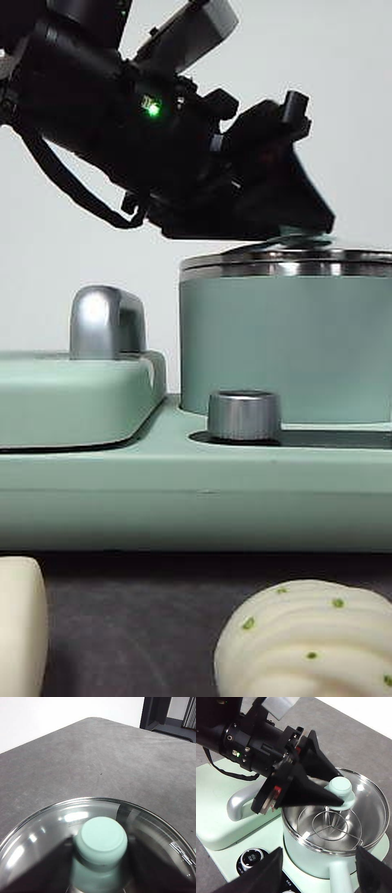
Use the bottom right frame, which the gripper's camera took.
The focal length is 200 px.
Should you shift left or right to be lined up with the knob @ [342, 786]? right
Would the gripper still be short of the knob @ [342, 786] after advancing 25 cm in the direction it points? No
